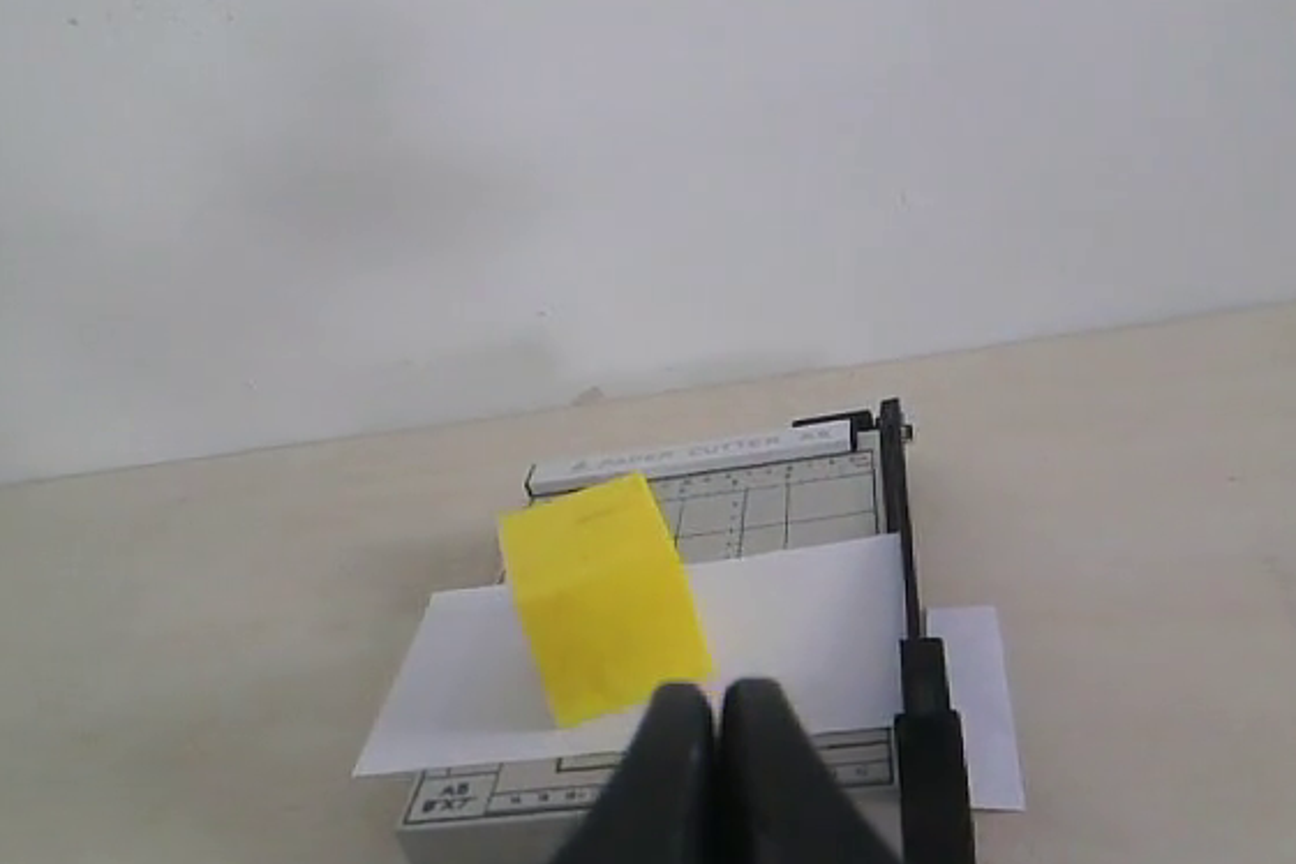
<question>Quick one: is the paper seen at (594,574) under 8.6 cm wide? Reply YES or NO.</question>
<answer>YES</answer>
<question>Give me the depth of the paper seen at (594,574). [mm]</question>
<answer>401 mm.</answer>
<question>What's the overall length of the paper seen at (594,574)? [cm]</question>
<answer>That's around 8.4 cm.</answer>
